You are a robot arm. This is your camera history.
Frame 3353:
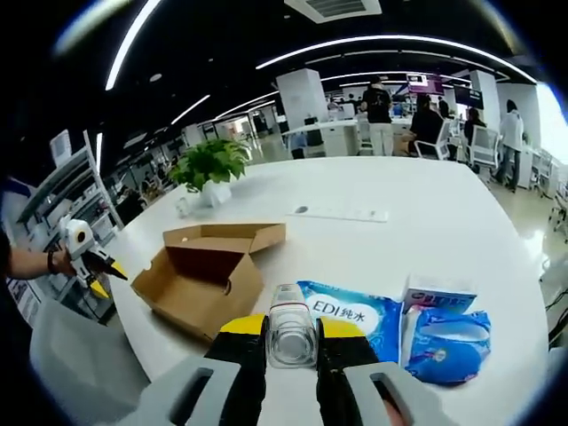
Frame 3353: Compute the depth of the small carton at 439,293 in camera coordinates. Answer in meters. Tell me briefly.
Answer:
0.18 m, roughly.
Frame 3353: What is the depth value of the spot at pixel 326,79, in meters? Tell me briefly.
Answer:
About 4.54 m from the camera.
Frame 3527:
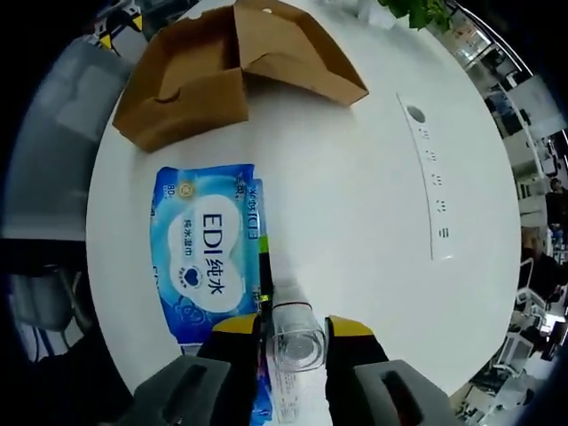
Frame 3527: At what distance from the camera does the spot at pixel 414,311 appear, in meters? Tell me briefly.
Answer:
Somewhere near 0.21 m.
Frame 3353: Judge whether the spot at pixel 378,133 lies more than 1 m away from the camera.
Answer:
yes
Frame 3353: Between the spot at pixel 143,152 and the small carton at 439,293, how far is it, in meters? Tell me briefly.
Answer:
About 6.49 m apart.
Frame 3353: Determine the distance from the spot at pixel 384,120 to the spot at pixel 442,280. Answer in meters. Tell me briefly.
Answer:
Straight line: 2.71 m.
